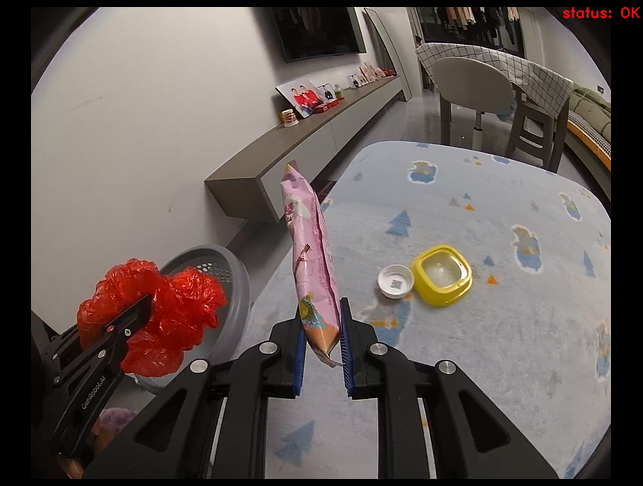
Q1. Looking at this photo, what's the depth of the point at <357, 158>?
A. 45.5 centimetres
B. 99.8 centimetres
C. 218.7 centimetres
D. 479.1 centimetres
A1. A

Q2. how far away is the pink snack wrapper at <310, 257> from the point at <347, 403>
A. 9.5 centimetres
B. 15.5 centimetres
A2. B

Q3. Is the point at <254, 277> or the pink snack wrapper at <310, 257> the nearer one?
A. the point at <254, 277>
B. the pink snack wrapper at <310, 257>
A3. B

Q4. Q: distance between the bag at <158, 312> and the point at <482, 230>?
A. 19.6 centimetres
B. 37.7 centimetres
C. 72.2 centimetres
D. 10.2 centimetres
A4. B

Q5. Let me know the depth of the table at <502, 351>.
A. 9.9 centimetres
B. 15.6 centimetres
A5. B

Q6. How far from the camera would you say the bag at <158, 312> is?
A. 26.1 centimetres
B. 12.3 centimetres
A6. B

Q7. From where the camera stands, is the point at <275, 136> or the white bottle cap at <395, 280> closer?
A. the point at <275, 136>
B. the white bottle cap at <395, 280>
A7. B

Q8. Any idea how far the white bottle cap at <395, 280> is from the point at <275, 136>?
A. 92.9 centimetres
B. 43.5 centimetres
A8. A

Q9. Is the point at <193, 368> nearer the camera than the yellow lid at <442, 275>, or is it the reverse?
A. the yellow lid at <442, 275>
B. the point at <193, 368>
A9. B

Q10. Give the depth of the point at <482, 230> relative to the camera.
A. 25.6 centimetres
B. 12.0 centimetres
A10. A

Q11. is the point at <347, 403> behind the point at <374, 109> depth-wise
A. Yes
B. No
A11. B

